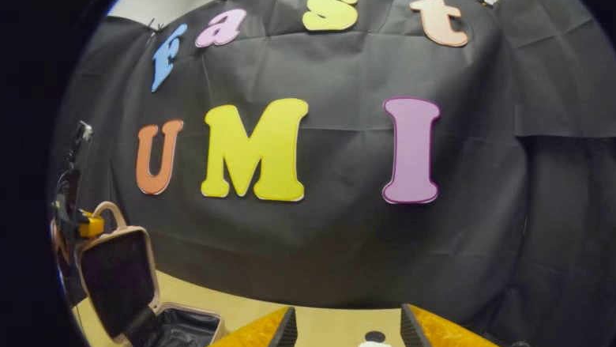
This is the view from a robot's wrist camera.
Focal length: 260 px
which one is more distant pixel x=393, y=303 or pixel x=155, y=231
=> Pixel x=155, y=231
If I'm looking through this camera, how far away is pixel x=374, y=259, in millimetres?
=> Roughly 707 mm
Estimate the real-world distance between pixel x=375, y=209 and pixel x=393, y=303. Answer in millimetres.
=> Roughly 358 mm
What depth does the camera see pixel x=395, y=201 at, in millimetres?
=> Roughly 693 mm
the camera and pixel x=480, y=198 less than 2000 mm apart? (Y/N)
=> Y
